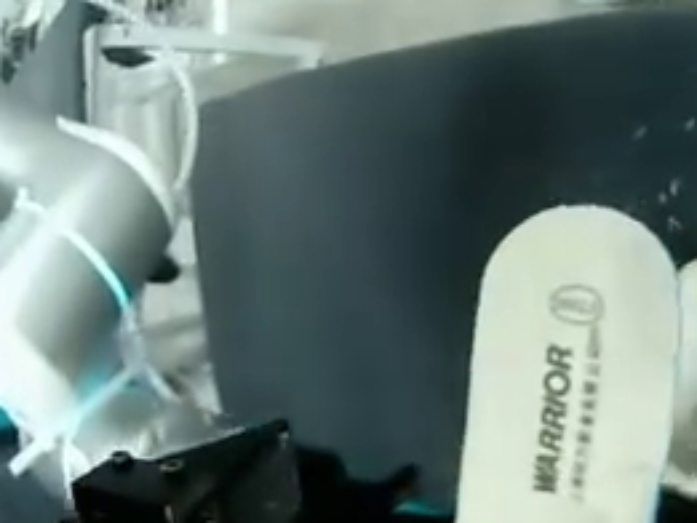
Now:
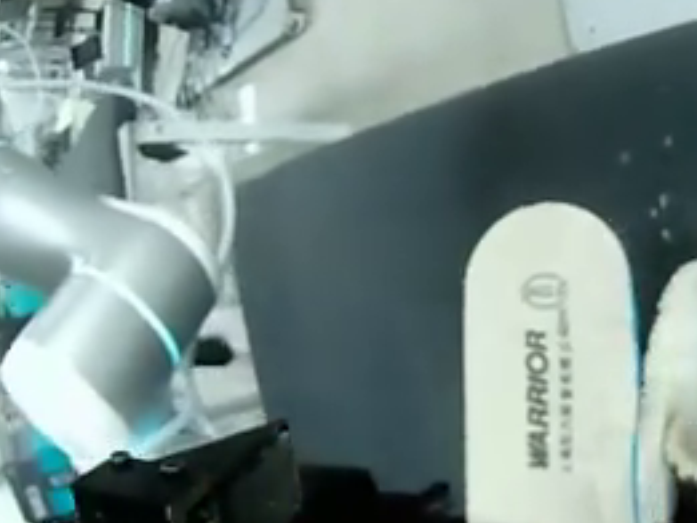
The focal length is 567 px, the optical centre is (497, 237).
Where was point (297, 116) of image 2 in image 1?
[270, 28]
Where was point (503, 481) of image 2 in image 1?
[502, 500]
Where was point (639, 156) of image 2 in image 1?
[656, 135]
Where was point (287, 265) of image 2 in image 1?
[251, 195]
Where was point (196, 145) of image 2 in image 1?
[162, 51]
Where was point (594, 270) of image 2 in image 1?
[636, 289]
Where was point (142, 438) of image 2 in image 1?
[87, 398]
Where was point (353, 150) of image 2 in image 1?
[337, 82]
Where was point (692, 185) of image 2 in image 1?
out of view
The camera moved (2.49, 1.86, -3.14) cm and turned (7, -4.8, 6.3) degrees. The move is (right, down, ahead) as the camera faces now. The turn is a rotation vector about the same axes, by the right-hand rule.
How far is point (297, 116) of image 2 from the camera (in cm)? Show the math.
Match in image 1: (270, 28)
Lens distortion: too large to triangulate
Depth by eye ≈ 176.3 cm
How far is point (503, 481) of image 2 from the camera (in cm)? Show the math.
Match in image 1: (502, 500)
Lens distortion: too large to triangulate
Depth by eye ≈ 19.9 cm
